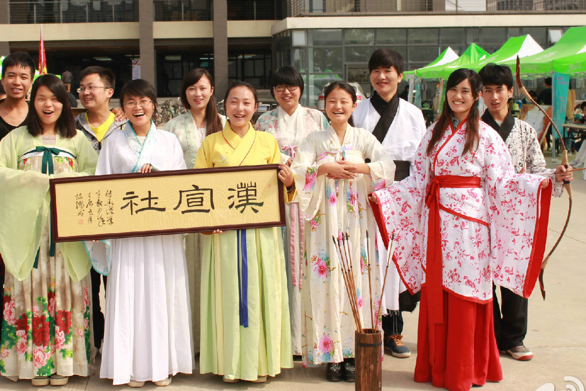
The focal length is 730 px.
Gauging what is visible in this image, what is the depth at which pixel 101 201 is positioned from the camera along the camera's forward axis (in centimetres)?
339

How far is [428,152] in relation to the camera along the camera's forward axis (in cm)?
368

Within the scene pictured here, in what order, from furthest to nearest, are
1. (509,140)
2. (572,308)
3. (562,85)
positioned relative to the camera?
(562,85) > (572,308) > (509,140)

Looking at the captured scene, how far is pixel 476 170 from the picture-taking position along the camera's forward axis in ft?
11.7

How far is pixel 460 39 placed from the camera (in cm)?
2487

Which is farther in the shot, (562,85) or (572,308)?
(562,85)

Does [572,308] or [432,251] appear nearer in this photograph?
[432,251]

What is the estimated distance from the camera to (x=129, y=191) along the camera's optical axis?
3408 millimetres

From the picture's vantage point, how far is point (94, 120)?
412 centimetres

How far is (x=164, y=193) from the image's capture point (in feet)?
11.3

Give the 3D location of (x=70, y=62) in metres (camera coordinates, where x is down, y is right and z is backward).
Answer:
(-5.62, -9.39, -29.83)

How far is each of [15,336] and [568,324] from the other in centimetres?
326

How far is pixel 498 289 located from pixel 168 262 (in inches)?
96.3

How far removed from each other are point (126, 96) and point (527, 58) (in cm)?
1325

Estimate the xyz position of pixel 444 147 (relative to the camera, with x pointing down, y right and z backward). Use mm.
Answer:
(-234, 728, -3586)

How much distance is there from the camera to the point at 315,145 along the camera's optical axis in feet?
12.3

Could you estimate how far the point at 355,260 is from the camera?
3686mm

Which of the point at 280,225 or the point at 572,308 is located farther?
the point at 572,308

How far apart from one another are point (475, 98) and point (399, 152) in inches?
31.7

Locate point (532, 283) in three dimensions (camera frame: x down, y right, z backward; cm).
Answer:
(41, 112, -357)

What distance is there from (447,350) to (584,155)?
9431mm

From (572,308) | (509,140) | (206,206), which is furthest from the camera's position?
(572,308)

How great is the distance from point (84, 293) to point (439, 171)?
185 cm
